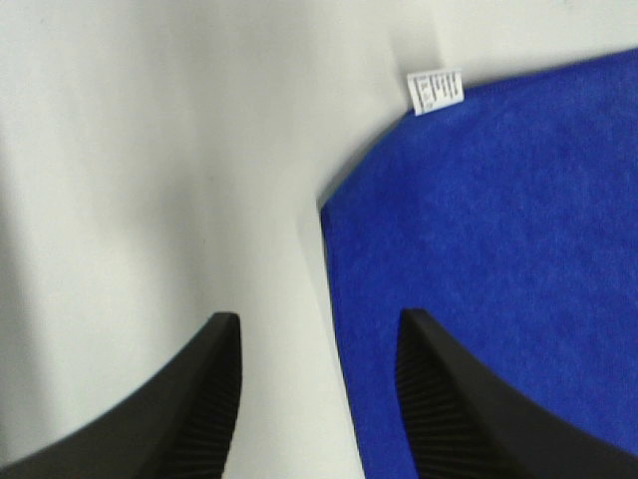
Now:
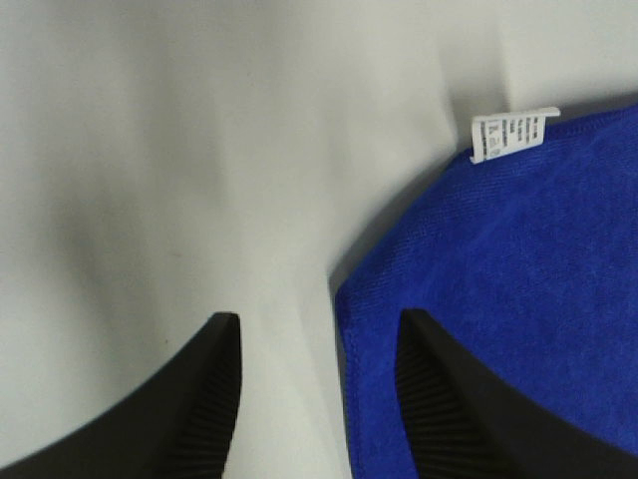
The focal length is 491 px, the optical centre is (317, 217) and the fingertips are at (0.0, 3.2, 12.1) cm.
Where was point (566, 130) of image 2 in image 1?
[482, 91]
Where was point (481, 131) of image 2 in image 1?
[415, 87]
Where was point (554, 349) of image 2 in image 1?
[495, 268]
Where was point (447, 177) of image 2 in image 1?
[399, 127]
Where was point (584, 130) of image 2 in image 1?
[496, 91]
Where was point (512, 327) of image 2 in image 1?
[459, 248]
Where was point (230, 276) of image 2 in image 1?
[248, 194]
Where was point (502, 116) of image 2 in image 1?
[427, 73]
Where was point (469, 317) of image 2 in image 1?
[423, 237]
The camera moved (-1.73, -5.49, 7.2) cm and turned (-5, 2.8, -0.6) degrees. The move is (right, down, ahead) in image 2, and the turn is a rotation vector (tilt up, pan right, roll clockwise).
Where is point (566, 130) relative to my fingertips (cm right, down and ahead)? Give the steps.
Same point in image 1: (482, 91)
Lens distortion: small
With the camera's turn undone = (482, 91) rotated by (5, -2.8, 0.6) degrees = (461, 48)
Shift in x = 461 - 566 = -105 px
Pixels from centre = 461 - 317 = 144 px
Depth = (focal length * move right - pixels from centre * move ahead) / shift = (491 * (-1.73) - 144 * 7.2) / (-105) = (-849.43 - 1036.8) / (-105) = -1886.23 / (-105) = 18.0 cm
Right of the camera = (x - centre x) * depth / focal length = (566 - 317) * 18.0 / 491 = 9.1 cm
Down from the camera = (y - centre y) * depth / focal length = (130 - 217) * 18.0 / 491 = -3.2 cm
Offset = (right, down, depth) - fingertips = (9.1, -3.2, 18.0) - (0.0, 3.2, 12.1) = (9.1, -6.4, 5.9) cm
Would the fingertips close on that exact spot? no
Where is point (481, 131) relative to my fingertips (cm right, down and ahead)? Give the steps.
Same point in image 1: (415, 87)
Lens distortion: small
With the camera's turn undone = (415, 87) rotated by (5, -2.8, 0.6) degrees = (394, 42)
Shift in y = 42 - 131 = -89 px
Pixels from centre = 42 - 217 = -175 px
Depth = (focal length * move down - pixels from centre * move ahead) / shift = (491 * (-5.49) - (-175) * 7.2) / (-89) = (-2695.59 - (-1260)) / (-89) = -1435.59 / (-89) = 16.1 cm
Right of the camera = (x - centre x) * depth / focal length = (481 - 317) * 16.1 / 491 = 5.4 cm
Down from the camera = (y - centre y) * depth / focal length = (131 - 217) * 16.1 / 491 = -2.8 cm
Offset = (right, down, depth) - fingertips = (5.4, -2.8, 16.1) - (0.0, 3.2, 12.1) = (5.4, -6.0, 4.0) cm
Would the fingertips close on that exact spot? no
